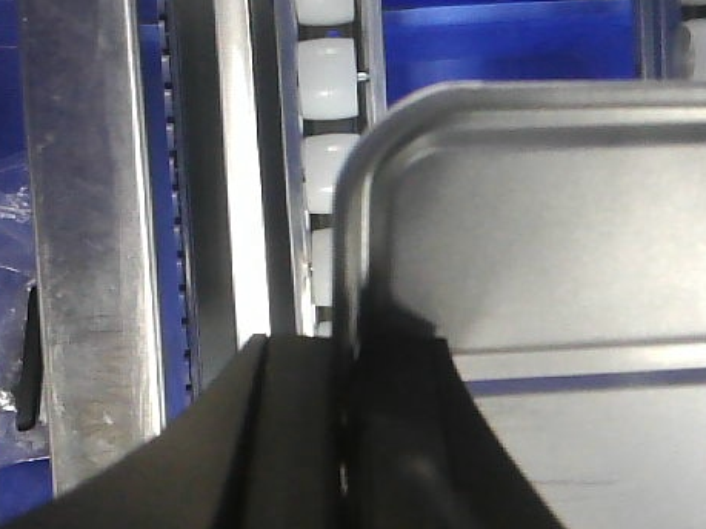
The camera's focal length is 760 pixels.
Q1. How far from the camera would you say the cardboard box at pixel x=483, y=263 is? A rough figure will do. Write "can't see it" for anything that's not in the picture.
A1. can't see it

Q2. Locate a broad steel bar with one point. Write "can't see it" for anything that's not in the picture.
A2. x=74, y=166

